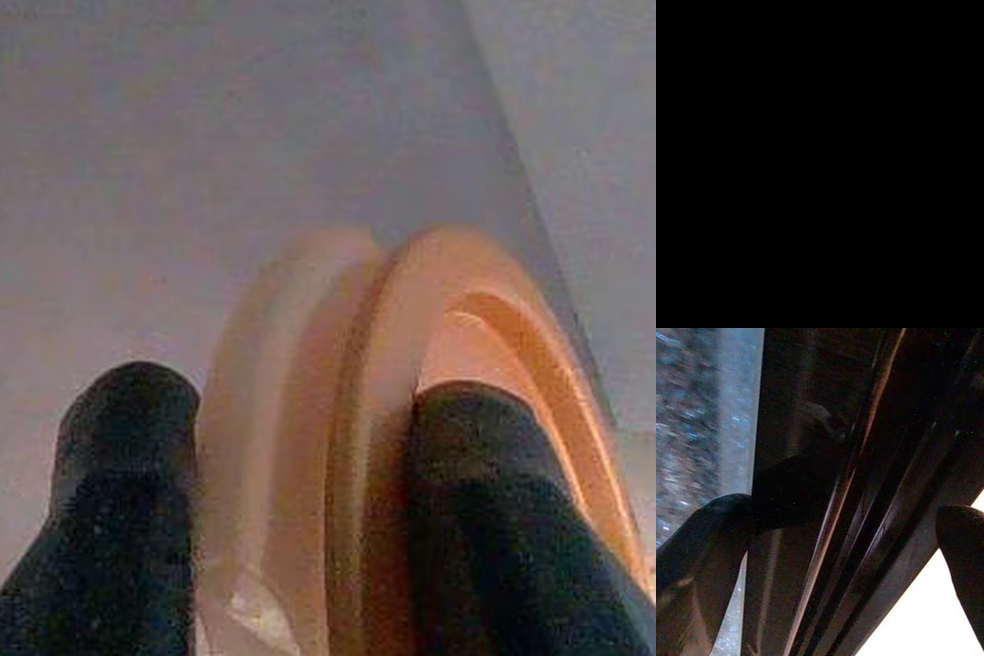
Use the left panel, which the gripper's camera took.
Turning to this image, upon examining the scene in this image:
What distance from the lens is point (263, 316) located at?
95mm

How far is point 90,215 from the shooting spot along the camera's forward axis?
0.618 metres

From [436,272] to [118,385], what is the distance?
4.7 cm

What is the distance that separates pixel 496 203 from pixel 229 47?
20.8 cm

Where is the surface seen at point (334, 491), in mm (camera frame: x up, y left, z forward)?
(-14, 0, 82)

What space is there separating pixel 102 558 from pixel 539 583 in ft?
0.100

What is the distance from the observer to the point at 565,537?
0.228ft

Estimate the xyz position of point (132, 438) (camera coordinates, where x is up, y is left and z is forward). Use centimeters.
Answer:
(-1.0, 1.7, 7.9)

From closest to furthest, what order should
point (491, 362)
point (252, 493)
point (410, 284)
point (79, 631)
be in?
1. point (79, 631)
2. point (252, 493)
3. point (410, 284)
4. point (491, 362)

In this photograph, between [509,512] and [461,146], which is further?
[461,146]

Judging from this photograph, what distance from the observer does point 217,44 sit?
24.98 inches

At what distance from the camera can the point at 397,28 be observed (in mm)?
648

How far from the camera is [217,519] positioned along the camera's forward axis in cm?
7.9

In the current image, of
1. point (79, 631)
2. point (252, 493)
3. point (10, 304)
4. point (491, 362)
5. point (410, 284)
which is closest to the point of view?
point (79, 631)

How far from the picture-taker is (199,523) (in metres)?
0.077

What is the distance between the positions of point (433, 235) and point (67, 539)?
0.073 metres

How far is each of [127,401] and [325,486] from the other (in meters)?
0.020

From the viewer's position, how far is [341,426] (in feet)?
0.284

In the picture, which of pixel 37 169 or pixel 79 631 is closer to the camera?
pixel 79 631

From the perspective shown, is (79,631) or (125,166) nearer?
(79,631)

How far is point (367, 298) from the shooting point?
0.336 ft

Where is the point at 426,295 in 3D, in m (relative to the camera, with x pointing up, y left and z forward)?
(0.004, -0.012, 0.115)

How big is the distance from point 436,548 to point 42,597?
1.21 inches
